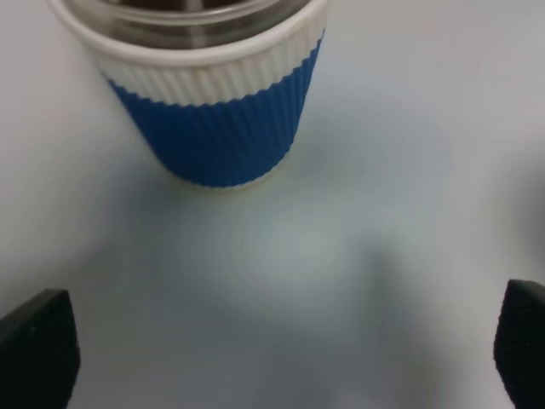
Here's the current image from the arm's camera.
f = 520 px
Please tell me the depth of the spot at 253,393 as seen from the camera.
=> 159mm
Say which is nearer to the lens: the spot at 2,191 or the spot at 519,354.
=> the spot at 519,354
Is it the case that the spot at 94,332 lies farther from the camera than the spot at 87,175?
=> no
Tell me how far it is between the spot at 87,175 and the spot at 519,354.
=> 153mm
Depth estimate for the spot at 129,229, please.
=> 183mm
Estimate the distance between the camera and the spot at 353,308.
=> 170mm
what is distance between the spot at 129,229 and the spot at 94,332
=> 37mm
